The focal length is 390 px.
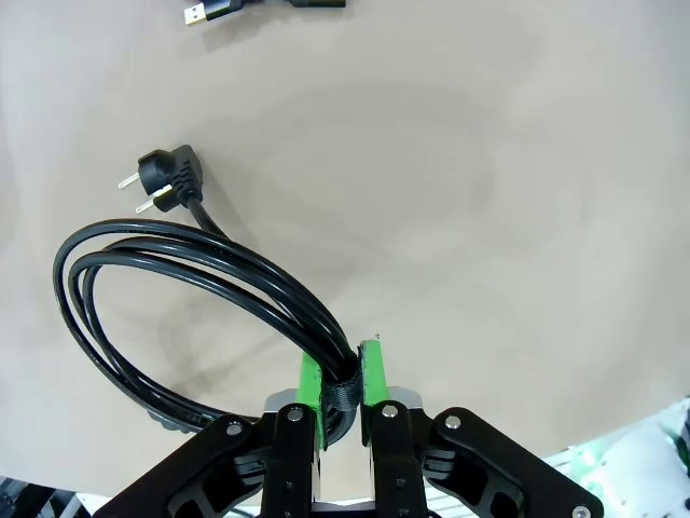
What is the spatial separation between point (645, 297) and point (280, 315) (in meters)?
0.274

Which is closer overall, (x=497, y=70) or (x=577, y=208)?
(x=497, y=70)

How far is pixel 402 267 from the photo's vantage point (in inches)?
9.27

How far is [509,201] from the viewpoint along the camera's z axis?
0.223 m

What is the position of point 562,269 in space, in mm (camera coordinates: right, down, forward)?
(146, 1, 233)

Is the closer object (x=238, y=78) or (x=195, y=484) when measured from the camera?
(x=195, y=484)

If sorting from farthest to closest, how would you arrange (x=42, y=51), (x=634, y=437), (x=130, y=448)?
(x=634, y=437) → (x=130, y=448) → (x=42, y=51)

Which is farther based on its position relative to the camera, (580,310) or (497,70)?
(580,310)

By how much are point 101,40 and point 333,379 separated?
0.259 meters

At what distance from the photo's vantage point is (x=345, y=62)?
0.204 meters

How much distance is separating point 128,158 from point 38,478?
41.1 cm

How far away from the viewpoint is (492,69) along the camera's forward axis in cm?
20.1

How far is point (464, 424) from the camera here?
103mm

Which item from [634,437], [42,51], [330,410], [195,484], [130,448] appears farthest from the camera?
[634,437]

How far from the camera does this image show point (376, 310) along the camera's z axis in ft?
0.798

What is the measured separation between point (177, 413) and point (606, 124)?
30.7cm

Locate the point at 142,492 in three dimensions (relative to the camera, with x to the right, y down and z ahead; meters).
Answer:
(-0.049, 0.055, 0.076)

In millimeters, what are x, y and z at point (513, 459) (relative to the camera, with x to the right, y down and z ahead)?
(45, 50, 87)

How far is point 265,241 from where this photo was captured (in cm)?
23.3

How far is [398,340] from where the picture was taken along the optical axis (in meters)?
0.248

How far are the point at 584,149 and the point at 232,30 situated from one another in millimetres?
232

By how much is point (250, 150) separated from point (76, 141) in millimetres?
132

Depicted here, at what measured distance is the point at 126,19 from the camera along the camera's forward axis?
194 millimetres
